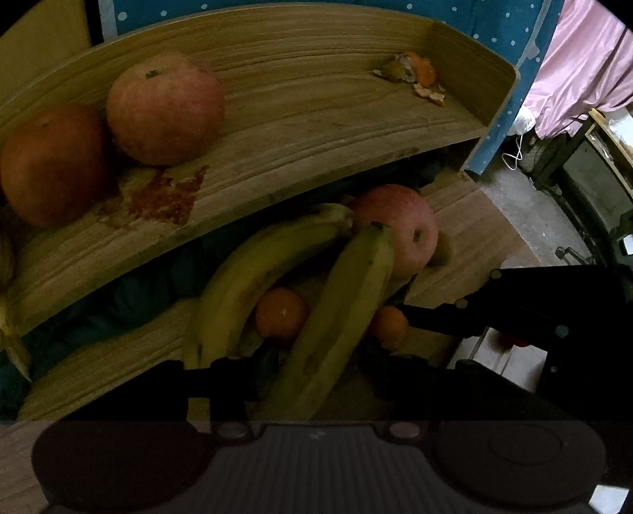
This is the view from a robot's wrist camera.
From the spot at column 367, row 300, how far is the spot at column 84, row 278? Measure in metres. 0.142
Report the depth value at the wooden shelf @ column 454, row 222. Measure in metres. 0.245
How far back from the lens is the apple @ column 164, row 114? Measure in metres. 0.107
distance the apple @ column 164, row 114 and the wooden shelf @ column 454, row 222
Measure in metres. 0.241
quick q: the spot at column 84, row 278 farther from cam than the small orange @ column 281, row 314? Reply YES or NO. NO
